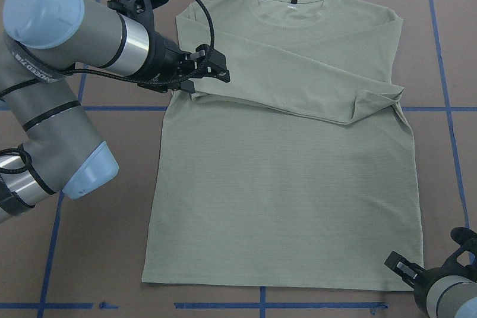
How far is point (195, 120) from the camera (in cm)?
88.7
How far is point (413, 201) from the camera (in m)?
0.82
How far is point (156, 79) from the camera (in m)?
0.59
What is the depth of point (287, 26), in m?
0.97
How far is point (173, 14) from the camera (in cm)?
98.2
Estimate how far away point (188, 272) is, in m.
0.77
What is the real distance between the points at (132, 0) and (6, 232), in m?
0.53
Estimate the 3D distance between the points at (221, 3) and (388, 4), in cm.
40.3
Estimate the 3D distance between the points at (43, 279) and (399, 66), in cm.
84.7
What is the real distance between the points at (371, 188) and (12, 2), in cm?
65.5
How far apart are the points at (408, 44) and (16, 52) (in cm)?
79.4
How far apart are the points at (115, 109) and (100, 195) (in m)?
0.19
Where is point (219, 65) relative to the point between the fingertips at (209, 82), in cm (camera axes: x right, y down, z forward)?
2.9, -0.9, -8.9
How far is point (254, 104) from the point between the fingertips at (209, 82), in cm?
18.6
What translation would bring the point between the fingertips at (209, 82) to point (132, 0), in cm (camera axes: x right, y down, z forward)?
-8.7, -9.0, -13.9
